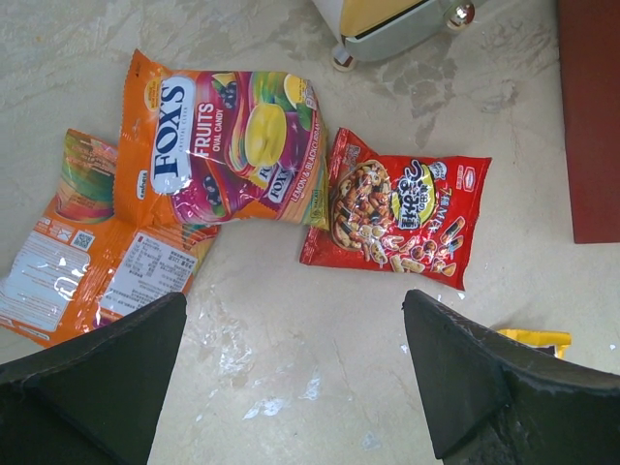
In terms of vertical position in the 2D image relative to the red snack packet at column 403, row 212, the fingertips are further down.
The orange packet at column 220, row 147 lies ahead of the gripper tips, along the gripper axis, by 0.156 m.
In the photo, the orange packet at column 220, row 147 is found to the left of the gripper.
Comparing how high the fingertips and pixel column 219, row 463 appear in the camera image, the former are higher.
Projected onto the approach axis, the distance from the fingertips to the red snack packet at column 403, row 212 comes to 0.135 m.
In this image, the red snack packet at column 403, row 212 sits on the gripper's right.
